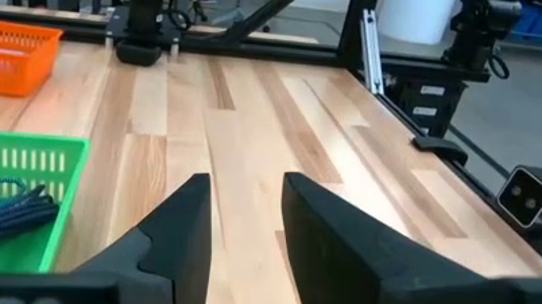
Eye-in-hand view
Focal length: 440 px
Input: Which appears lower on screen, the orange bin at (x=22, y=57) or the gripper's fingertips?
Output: The gripper's fingertips.
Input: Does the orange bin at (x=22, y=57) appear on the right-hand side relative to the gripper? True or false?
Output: False.
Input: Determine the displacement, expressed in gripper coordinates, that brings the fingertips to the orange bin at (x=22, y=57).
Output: 22.1 centimetres left, then 4.7 centimetres down, then 37.7 centimetres forward.
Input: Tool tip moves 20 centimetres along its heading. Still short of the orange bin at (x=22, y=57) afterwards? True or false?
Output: True.
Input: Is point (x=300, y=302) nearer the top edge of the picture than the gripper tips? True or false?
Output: False.
